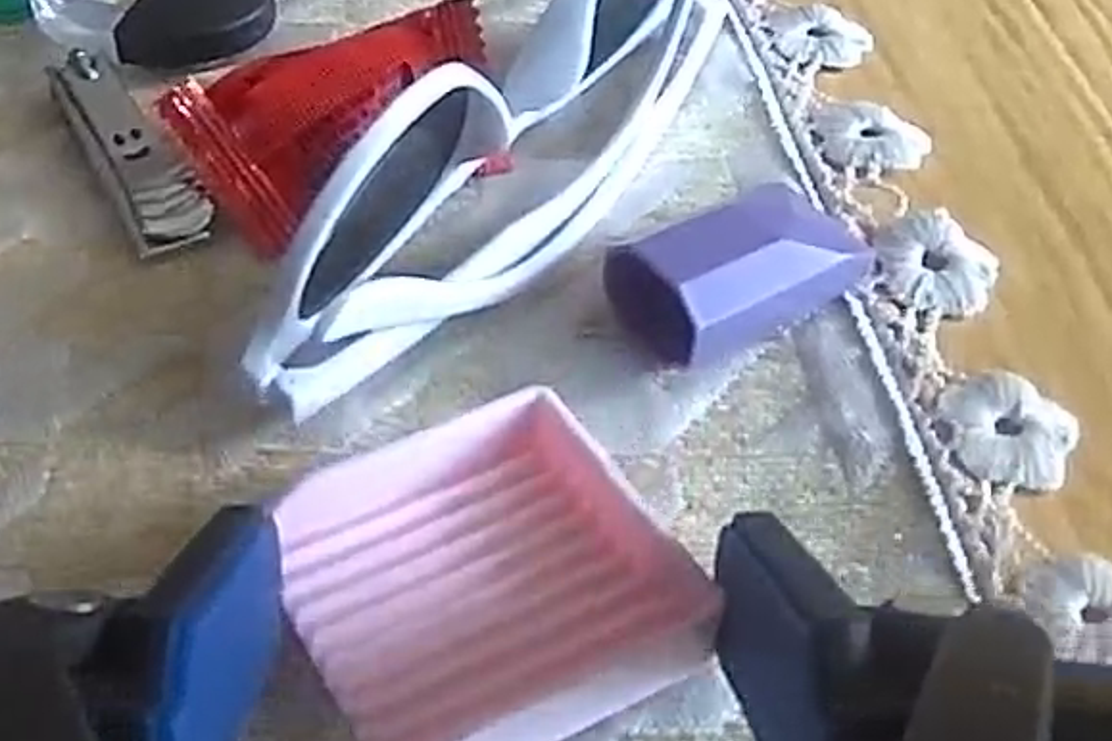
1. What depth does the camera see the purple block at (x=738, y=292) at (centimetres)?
about 19.8 cm
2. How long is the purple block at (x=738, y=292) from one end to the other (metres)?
about 0.037 m
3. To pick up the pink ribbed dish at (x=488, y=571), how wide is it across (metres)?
about 0.038 m
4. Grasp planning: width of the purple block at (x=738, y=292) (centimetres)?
about 2.1 cm
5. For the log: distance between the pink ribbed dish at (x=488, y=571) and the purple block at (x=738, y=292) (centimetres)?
about 6.9 cm
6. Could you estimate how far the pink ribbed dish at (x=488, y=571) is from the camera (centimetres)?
about 14.5 cm
